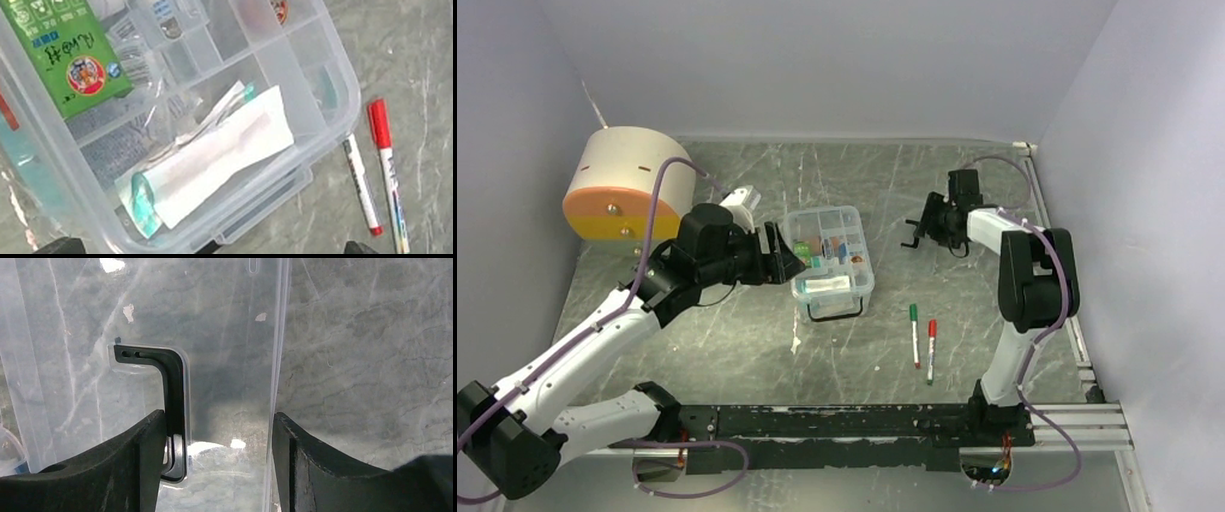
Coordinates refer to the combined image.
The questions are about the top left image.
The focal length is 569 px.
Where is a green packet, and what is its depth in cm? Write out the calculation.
Location: (63, 51)
Endpoints: (28, 54), (96, 19)
Size in the image = sqrt((96 - 28)^2 + (54 - 19)^2) = 76 px
Real size ≈ 3.0 cm
Depth = focal length * real size / size in the image = 569 * 3.0 / 76 = 22.5 cm
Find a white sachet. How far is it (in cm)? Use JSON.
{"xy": [214, 152], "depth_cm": 25.5}
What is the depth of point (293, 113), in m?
0.282
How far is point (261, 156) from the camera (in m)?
0.273
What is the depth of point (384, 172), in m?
0.481
